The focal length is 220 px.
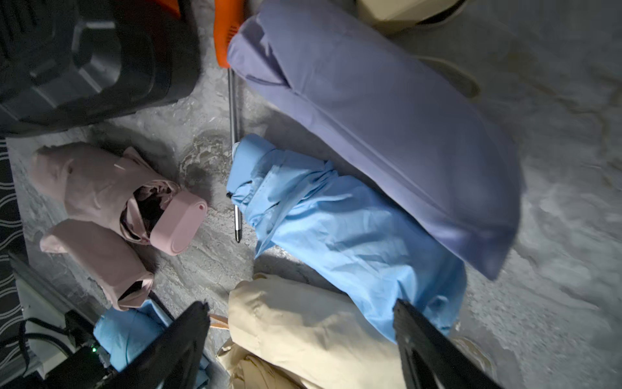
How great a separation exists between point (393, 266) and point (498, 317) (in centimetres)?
10.6

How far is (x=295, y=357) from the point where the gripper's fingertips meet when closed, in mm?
102

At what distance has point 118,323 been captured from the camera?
0.289 meters

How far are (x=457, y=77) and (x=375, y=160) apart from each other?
81 mm

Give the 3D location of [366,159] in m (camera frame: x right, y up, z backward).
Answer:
(0.033, 0.015, -0.110)

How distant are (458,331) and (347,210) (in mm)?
138

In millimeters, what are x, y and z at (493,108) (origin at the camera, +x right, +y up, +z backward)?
(116, 46, -131)

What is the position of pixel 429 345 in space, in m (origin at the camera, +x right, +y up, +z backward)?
(0.040, -0.045, -0.068)

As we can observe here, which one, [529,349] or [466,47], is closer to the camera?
[466,47]

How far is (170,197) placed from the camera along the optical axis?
0.747 ft

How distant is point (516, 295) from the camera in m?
0.150

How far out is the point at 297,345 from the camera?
0.548ft

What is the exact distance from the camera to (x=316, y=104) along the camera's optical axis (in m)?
0.115

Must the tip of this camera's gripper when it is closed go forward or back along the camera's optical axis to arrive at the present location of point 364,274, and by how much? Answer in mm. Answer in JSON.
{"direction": "forward", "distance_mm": 35}

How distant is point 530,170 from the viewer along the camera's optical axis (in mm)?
132

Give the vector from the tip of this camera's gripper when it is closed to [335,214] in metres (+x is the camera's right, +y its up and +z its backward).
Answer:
(0.020, 0.037, -0.036)

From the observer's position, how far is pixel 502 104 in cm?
12.9

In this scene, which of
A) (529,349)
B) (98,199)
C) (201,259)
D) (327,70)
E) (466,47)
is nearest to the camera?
(327,70)

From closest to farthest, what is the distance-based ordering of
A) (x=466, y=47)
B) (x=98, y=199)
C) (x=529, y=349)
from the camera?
(x=466, y=47)
(x=529, y=349)
(x=98, y=199)

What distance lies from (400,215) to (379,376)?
0.351 feet

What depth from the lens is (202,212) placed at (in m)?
0.215

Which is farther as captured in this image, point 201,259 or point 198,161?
point 201,259

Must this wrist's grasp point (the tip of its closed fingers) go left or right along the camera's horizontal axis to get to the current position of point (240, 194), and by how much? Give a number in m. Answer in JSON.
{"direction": "left", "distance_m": 0.047}

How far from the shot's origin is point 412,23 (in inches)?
4.67

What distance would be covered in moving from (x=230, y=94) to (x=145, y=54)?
0.060m

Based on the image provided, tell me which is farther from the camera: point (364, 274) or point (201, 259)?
point (201, 259)

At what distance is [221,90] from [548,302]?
28.3cm
